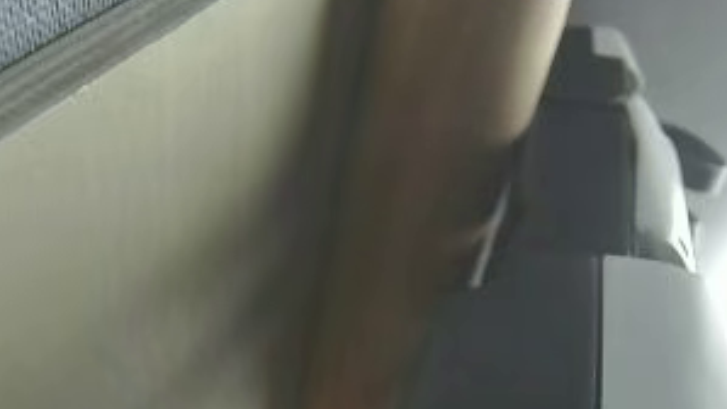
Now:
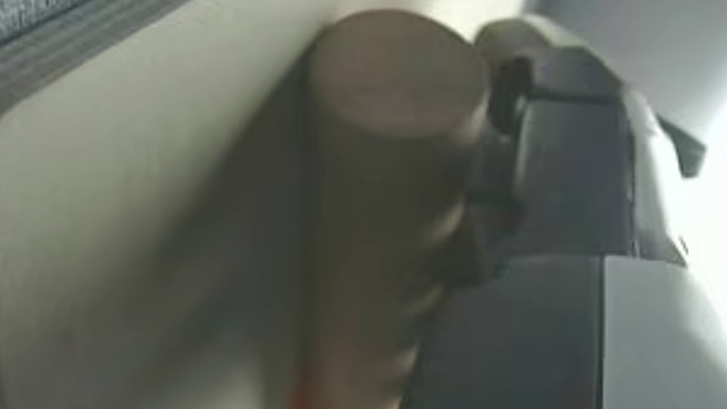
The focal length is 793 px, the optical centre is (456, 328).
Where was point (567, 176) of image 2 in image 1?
on the gripper
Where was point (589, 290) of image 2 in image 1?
on the gripper
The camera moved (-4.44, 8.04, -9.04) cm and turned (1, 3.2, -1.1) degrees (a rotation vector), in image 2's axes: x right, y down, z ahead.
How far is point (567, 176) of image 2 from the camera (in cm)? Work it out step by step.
In image 1: it moves with the camera, so can't triangulate
Depth by eye ~ 9.5 cm
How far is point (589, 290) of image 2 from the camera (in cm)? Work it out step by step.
In image 1: it moves with the camera, so can't triangulate
Depth by eye ~ 7.3 cm
